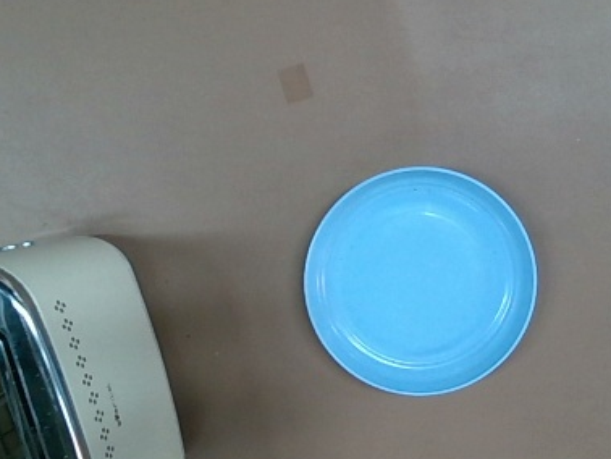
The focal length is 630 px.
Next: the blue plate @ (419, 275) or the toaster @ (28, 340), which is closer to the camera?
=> the toaster
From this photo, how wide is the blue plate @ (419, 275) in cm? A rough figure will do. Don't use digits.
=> twenty centimetres
